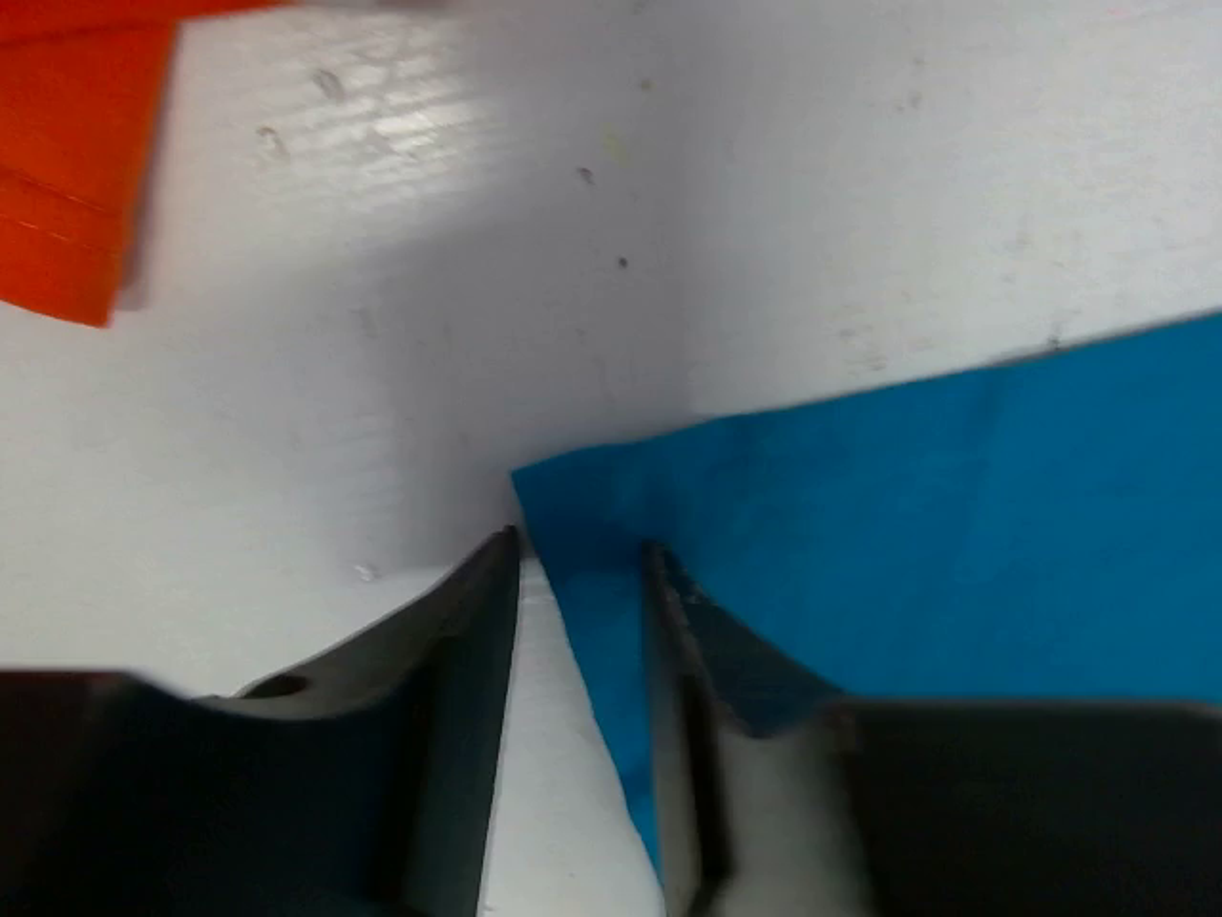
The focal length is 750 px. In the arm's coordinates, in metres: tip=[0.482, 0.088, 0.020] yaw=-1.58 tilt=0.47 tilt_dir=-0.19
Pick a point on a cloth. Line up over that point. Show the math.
Cloth: at (986, 533)
Going straight down, the gripper lands at: (577, 544)
Offset right in the picture ≈ 0.088 m
Offset up in the picture ≈ -0.001 m
Picture right, in the arm's axes = (cos(yaw), sin(yaw)) = (cos(-1.58), sin(-1.58)) = (-0.009, -1.000)
Picture up, in the arm's axes = (-sin(yaw), cos(yaw)) = (1.000, -0.009)
Move = offset right * picture right + offset up * picture up = 0.088 * (-0.009, -1.000) + (-0.001) * (1.000, -0.009) = (-0.002, -0.088) m
New position = tip + move = (0.482, 0.088) + (-0.002, -0.088) = (0.480, 0.000) m
Distance to move = sqrt((-0.002)^2 + (-0.088)^2) = 0.088 m
Lined up already (within 0.02 m)? 0.088 >= 0.02, so no
